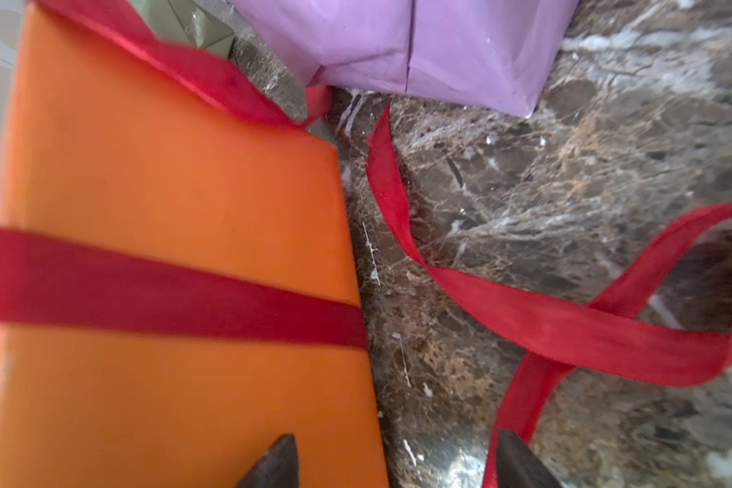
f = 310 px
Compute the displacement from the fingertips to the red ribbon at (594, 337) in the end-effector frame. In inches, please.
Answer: right 2.4 in; up 1.1 in; forward 0.6 in
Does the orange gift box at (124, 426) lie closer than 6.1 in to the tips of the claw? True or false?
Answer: true
